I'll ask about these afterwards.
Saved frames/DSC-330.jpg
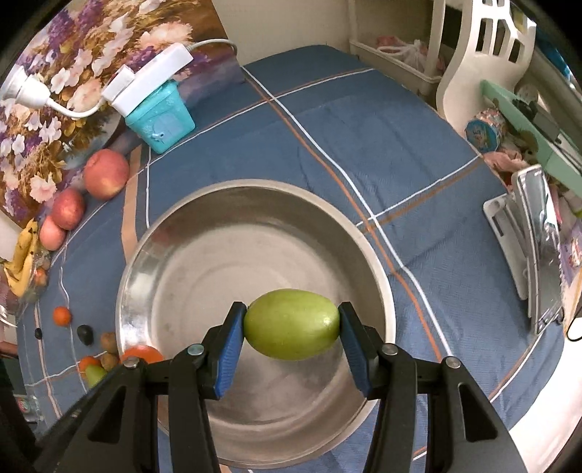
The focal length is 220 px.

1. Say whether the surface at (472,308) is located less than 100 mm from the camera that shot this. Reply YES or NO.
NO
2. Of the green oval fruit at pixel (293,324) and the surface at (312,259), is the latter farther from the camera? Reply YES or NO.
YES
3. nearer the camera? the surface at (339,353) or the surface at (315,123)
the surface at (339,353)
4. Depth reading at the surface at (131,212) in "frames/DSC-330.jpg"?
approx. 230 mm
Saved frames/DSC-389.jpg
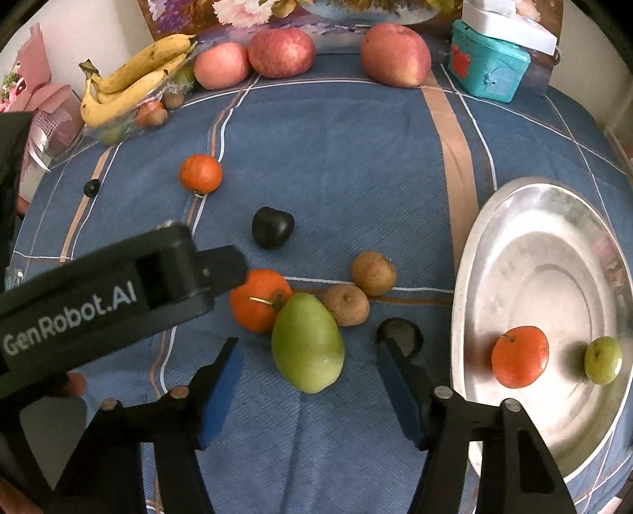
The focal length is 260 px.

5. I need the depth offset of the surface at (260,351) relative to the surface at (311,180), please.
approx. -38 mm
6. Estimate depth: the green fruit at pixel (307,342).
approx. 116 mm
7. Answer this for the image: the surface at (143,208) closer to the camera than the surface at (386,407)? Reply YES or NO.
NO
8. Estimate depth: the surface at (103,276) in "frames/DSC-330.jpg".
approx. 214 mm
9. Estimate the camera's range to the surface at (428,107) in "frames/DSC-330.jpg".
approx. 219 mm
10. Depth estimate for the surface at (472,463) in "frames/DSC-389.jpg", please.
approx. 83 mm
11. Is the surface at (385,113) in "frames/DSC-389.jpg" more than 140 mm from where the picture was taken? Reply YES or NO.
YES
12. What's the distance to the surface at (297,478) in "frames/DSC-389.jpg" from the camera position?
approx. 117 mm
